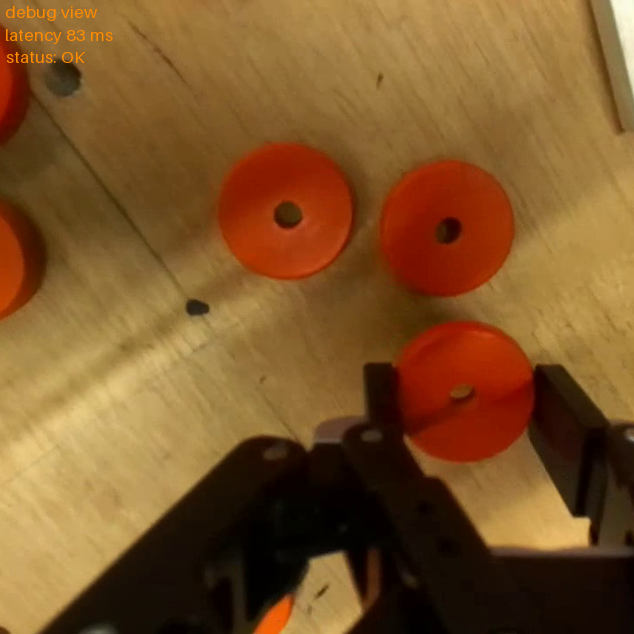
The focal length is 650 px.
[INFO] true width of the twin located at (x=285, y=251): 36 millimeters
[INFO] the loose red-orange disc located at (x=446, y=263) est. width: 36 millimeters
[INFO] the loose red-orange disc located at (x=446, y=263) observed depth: 176 millimeters
